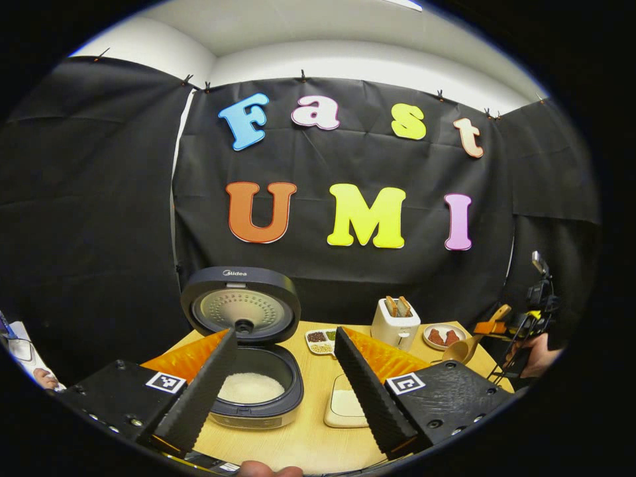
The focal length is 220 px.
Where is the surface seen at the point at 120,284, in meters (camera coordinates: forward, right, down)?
(0.559, -0.801, 0.217)

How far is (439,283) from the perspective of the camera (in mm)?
857

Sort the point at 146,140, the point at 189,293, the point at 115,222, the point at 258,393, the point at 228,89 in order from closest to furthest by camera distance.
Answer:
the point at 189,293 → the point at 258,393 → the point at 115,222 → the point at 146,140 → the point at 228,89

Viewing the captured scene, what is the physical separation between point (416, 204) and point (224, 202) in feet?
2.806

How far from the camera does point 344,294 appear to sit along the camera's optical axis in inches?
34.78

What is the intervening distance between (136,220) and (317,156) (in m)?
0.847

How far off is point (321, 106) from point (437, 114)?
625mm

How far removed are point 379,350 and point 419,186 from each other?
0.918 meters

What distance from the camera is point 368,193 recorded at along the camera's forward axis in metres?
0.861

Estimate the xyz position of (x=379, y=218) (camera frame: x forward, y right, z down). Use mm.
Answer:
(870, 262, -97)

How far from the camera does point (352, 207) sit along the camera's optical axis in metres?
0.870

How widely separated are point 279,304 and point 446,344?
648 millimetres

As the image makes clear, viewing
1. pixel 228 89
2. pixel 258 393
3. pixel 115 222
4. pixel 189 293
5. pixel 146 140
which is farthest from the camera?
pixel 228 89

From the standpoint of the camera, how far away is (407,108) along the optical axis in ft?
2.600

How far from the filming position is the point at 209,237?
0.870 metres

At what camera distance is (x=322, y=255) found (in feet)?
2.901

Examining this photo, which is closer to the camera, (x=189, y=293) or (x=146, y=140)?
(x=189, y=293)

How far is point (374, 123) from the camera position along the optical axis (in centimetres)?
81.7

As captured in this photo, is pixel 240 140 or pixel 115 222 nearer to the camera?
pixel 115 222

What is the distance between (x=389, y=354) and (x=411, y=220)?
0.865m

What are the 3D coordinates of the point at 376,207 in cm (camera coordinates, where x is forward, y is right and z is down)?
(86.6, 25.1, -14.7)

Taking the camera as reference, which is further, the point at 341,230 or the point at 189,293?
the point at 341,230

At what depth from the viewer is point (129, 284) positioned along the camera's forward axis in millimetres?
605
